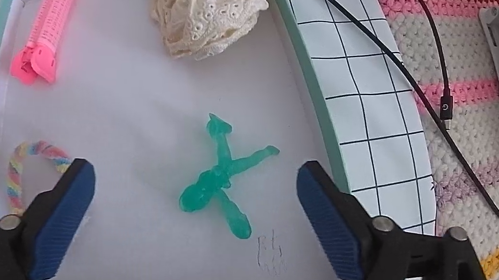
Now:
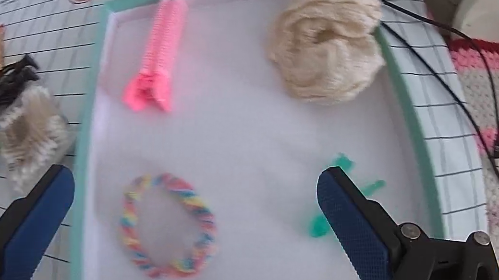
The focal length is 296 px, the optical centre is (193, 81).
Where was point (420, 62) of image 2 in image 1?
[336, 8]
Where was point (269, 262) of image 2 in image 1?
[144, 236]
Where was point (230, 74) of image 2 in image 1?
[111, 38]
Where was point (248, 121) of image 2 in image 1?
[124, 84]
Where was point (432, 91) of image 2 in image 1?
[351, 41]
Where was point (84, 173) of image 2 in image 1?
out of view
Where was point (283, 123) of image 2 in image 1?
[159, 85]
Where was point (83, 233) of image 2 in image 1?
out of view
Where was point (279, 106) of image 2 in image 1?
[156, 67]
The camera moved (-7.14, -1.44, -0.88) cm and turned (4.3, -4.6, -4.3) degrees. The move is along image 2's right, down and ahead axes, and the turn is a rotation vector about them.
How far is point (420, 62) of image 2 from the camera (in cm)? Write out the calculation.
Same point in image 1: (336, 8)
Lens distortion: too large to triangulate
Depth by eye ≈ 20.1 cm
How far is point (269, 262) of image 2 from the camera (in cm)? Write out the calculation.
Same point in image 1: (144, 236)
Lens distortion: too large to triangulate
Depth by eye ≈ 15.6 cm
